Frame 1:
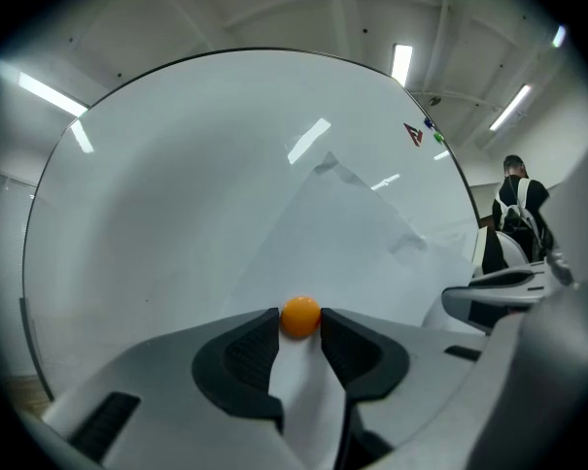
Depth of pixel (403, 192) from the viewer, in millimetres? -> 146
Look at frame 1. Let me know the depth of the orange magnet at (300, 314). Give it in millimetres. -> 103
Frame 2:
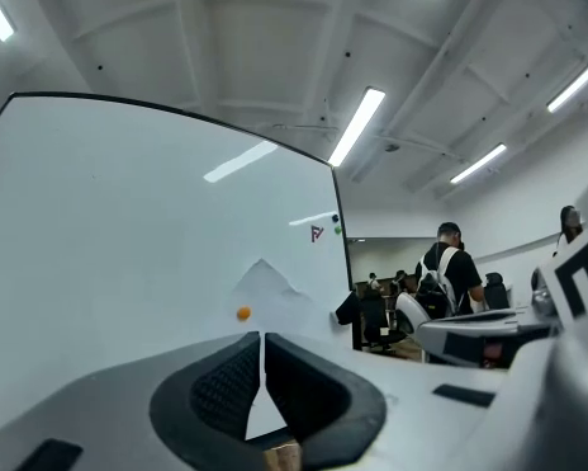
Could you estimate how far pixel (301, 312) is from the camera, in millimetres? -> 518
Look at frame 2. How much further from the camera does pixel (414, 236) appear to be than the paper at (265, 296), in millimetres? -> 4021
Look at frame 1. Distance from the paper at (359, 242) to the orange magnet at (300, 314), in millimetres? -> 78
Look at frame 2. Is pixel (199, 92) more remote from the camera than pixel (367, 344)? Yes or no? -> No
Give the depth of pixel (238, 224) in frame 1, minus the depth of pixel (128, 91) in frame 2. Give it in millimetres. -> -1631
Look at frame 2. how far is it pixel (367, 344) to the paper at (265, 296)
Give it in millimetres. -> 3307
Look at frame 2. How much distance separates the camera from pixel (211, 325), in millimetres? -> 365
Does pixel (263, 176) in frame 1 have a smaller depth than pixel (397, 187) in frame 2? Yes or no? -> Yes
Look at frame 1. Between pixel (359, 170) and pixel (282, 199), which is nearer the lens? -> pixel (282, 199)
